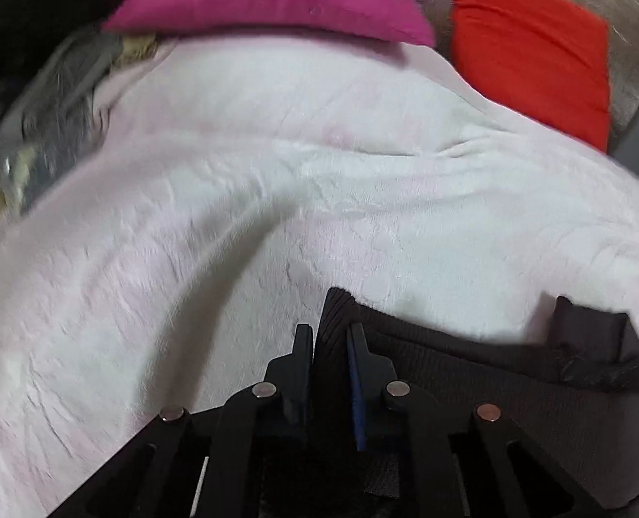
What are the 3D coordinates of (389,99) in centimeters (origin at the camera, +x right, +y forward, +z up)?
(7.0, 26.6, 16.1)

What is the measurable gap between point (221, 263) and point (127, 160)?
21.4 centimetres

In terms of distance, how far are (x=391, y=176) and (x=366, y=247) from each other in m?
0.083

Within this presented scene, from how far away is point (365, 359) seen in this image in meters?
0.097

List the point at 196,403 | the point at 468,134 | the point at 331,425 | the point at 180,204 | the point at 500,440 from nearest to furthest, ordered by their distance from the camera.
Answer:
1. the point at 500,440
2. the point at 331,425
3. the point at 196,403
4. the point at 180,204
5. the point at 468,134

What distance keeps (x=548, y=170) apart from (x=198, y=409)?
1.239 feet

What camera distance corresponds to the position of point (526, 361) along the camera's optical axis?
12.8 centimetres

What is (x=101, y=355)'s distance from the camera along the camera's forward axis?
0.142 meters

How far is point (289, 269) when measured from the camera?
7.17 inches

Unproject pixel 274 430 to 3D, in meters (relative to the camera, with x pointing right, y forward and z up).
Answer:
(-0.012, 0.066, -0.043)

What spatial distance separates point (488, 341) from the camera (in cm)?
15.0

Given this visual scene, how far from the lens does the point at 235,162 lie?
0.247m

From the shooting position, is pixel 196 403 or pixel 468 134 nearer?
pixel 196 403

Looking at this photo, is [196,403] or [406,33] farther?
[406,33]

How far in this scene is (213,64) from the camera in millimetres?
276

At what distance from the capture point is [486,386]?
0.117 m

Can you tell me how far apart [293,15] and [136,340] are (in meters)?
0.321

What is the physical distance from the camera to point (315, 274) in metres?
0.180

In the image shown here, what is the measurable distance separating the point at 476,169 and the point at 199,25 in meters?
0.349

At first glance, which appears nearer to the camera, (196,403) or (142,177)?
(196,403)

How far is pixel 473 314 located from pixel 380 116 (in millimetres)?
207

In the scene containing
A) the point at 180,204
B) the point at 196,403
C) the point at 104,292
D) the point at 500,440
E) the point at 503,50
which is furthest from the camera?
the point at 503,50

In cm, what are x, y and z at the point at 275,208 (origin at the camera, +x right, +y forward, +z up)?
(-3.1, 21.1, 3.6)
